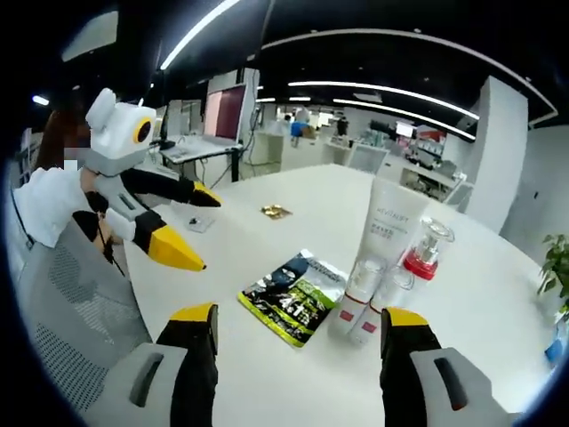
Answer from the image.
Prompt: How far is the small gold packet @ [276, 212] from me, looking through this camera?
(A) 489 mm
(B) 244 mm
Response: A

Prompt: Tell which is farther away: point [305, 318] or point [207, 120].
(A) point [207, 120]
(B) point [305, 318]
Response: A

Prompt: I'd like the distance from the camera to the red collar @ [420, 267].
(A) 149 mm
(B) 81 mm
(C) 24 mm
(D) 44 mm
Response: A

